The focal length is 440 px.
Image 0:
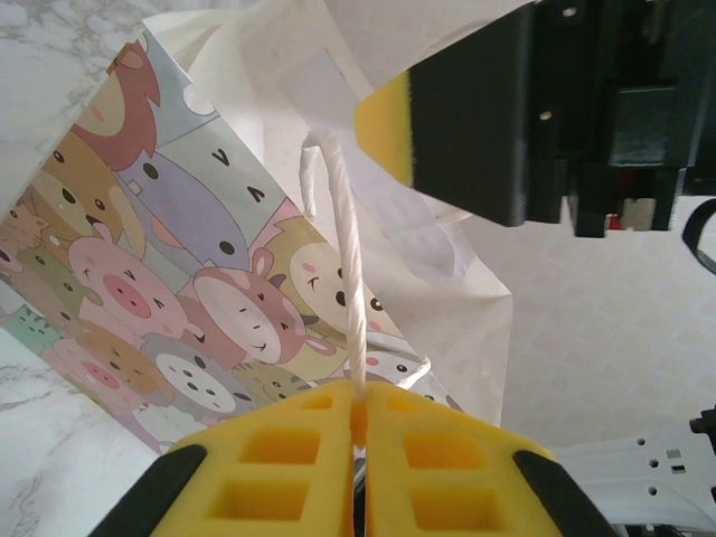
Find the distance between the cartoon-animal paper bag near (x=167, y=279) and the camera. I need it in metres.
0.182 m
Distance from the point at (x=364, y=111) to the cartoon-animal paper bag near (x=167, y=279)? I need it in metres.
0.105 m
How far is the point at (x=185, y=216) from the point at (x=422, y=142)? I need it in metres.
0.086 m
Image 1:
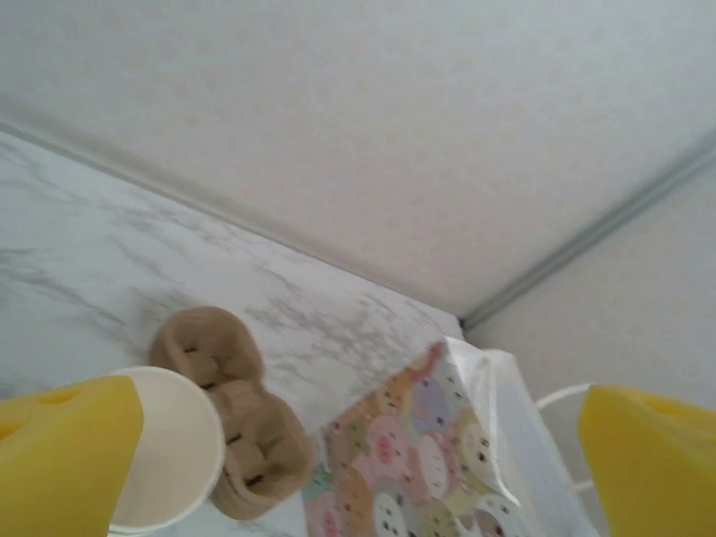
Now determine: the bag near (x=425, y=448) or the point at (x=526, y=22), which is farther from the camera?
The point at (x=526, y=22)
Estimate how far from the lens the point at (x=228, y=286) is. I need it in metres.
0.635 m
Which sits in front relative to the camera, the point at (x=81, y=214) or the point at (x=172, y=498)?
The point at (x=172, y=498)
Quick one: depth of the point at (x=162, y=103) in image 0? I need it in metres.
0.130 m
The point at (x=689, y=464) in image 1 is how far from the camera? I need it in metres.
0.064 m
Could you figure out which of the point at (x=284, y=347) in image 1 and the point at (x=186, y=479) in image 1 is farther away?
The point at (x=284, y=347) in image 1
